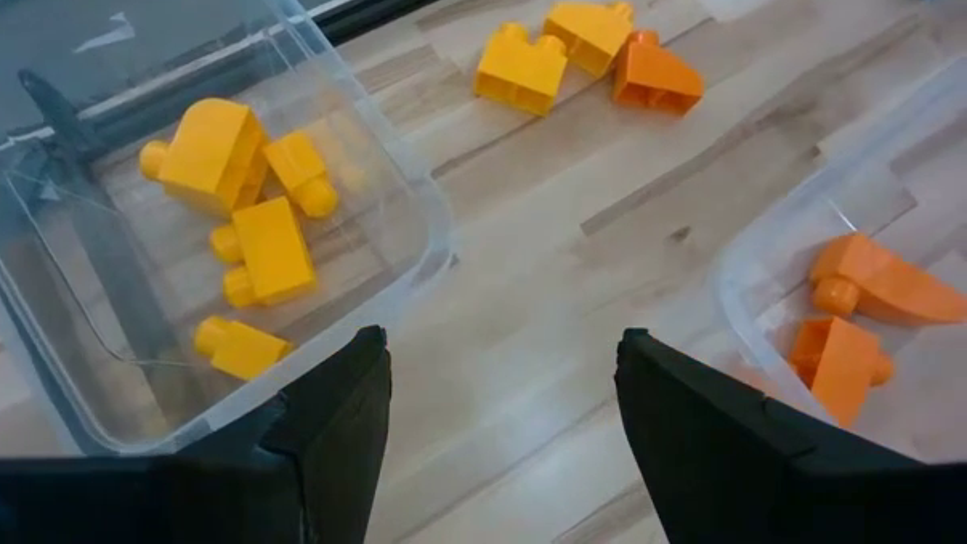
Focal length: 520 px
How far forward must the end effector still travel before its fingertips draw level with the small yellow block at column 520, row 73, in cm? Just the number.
32.6
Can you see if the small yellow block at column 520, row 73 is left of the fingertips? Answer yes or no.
No
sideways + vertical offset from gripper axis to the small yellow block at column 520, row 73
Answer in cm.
right 3.6 / up 5.4
